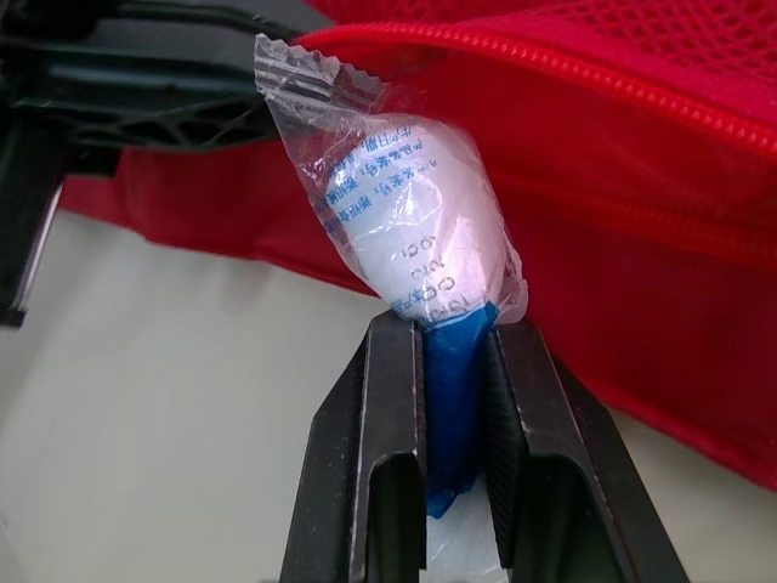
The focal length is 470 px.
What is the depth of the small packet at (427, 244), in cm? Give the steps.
Actual span: about 2.7 cm
Endpoints: (355, 273), (501, 215)
Span in the image = sqrt((501 - 355)^2 + (273 - 215)^2) = 157 px
Depth = focal length * actual span / span in the image = 470 * 2.7 / 157 = 8.1 cm
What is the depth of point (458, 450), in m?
0.08
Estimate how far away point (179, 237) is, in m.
0.17
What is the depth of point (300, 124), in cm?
8.4
